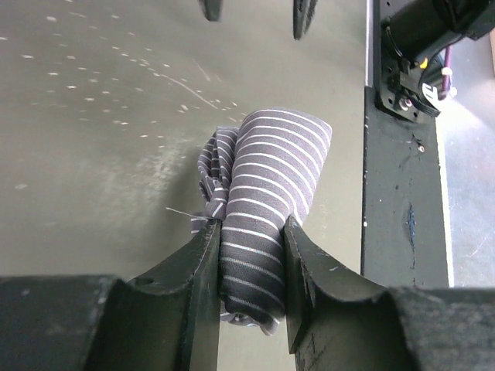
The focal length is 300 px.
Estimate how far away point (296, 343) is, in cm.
7.9
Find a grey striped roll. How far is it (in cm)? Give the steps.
Position in the image: (260, 168)
Endpoints: (222, 307), (276, 108)
Span in the image = √((276 - 222)² + (307 - 108)²) = 206 px
True span ≈ 9.7 cm
Distance = focal length · true span / span in the image = 300 · 9.7 / 206 = 14.1 cm
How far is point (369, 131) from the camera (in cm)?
30.6
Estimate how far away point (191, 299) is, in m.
0.062
